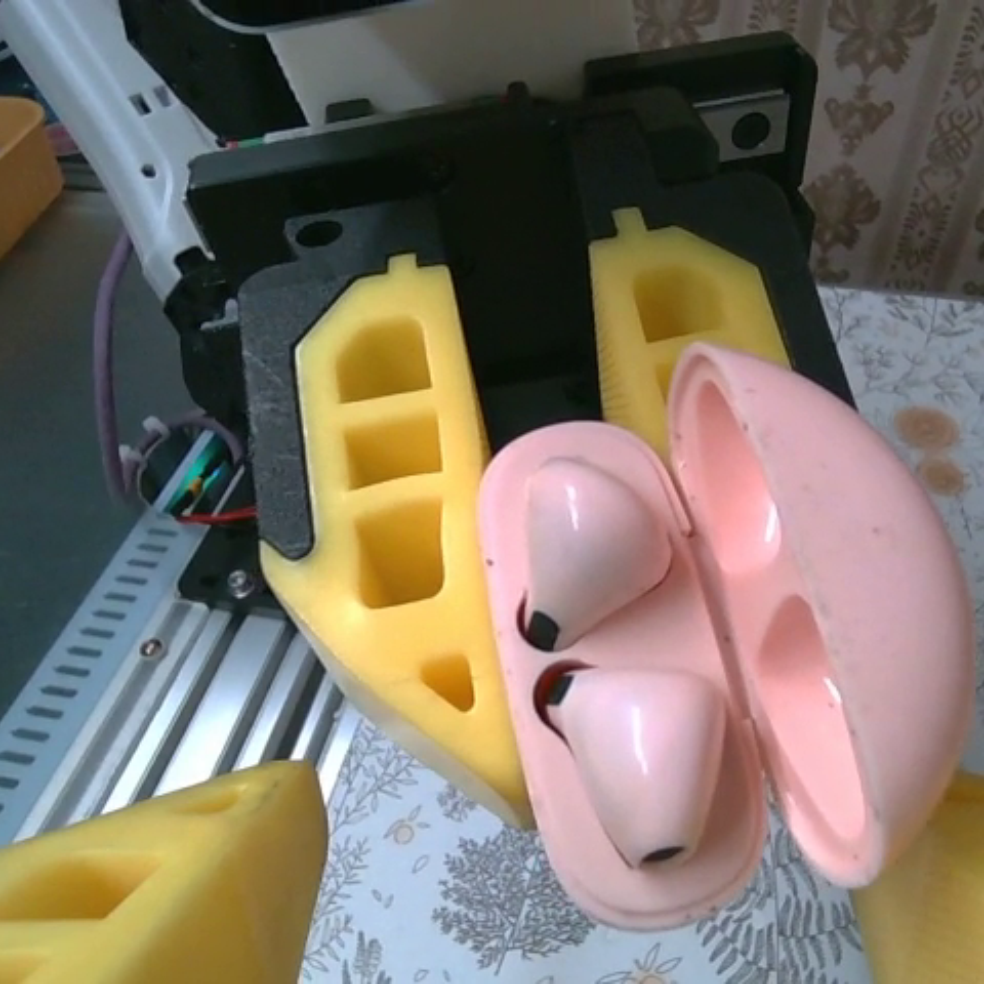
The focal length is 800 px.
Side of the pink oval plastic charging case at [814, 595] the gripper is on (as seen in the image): left
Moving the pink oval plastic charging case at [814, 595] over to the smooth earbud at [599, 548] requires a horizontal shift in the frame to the left.
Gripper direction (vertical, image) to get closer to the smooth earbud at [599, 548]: up.
